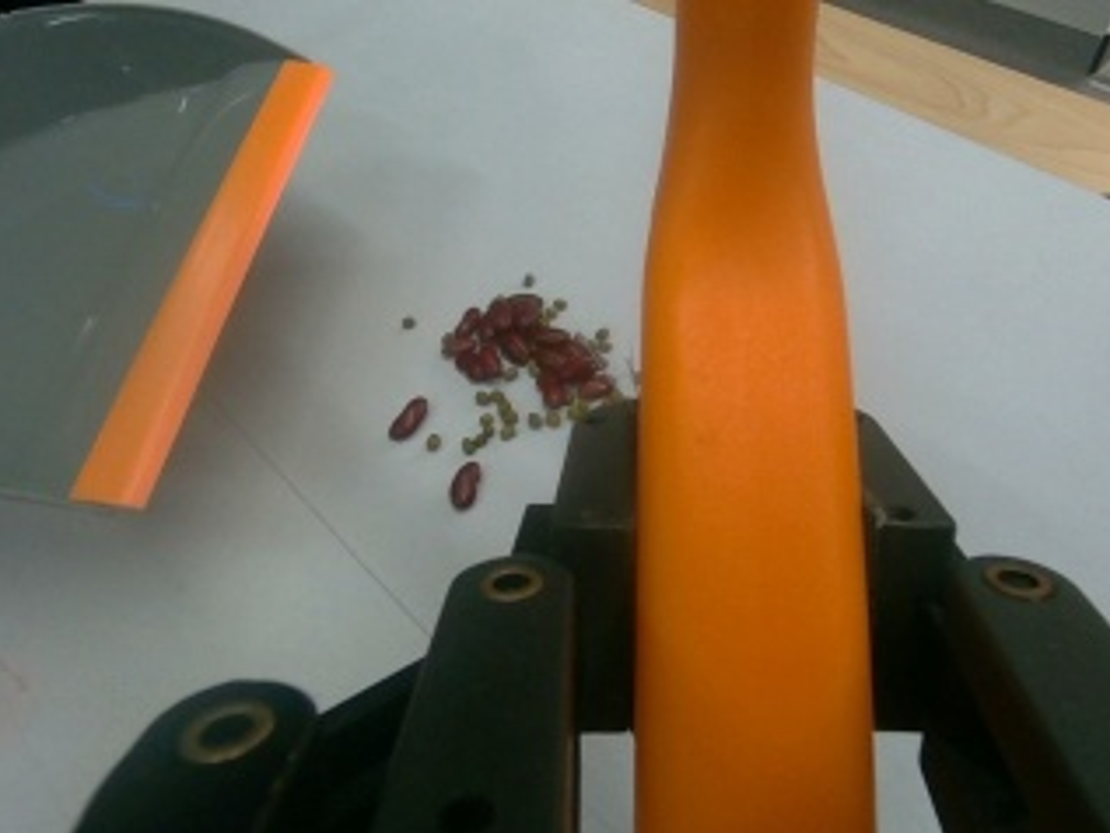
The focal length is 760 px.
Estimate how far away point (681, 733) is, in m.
0.071
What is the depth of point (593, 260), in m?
0.298
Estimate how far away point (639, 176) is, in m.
0.328
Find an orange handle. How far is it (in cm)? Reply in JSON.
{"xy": [751, 586], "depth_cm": 7.4}
